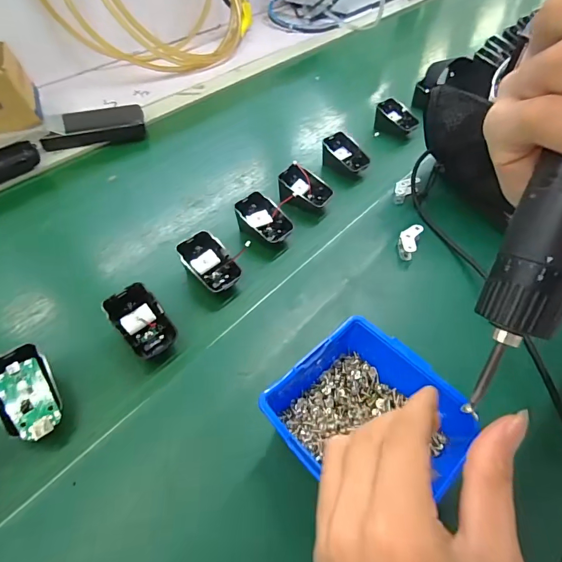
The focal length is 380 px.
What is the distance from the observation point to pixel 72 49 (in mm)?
743

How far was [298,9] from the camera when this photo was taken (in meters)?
1.032

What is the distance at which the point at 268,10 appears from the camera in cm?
102.9

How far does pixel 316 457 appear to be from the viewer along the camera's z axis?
0.263 m

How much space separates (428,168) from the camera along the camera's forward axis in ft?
1.659

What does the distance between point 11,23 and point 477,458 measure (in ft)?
3.068

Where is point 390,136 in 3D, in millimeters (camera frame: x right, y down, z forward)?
(178, -236, 622)

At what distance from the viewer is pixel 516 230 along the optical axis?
176 mm

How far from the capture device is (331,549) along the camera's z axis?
153 millimetres

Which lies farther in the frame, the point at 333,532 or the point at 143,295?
the point at 143,295

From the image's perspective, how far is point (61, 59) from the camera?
74.1 centimetres

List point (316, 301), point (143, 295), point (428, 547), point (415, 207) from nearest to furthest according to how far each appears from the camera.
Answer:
point (428, 547)
point (143, 295)
point (316, 301)
point (415, 207)

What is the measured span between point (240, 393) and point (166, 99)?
0.594 meters

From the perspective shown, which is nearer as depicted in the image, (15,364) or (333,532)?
(333,532)

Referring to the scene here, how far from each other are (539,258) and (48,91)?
34.27 inches

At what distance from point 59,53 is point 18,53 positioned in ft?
0.247

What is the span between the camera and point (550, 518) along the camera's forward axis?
290mm

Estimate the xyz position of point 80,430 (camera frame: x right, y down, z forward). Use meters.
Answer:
(-0.164, 0.122, 0.300)

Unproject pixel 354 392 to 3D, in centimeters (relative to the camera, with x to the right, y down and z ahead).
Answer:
(5.9, 9.0, 30.8)

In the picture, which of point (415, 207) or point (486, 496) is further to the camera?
point (415, 207)

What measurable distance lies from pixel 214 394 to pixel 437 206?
0.375 metres

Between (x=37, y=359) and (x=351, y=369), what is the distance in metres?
0.260

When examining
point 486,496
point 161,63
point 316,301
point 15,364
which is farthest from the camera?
point 161,63
